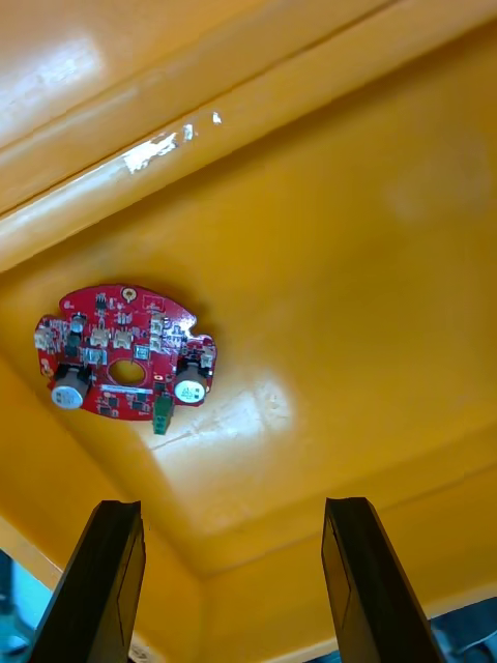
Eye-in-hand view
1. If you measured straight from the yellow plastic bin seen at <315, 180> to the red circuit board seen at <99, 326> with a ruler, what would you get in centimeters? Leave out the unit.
12.5
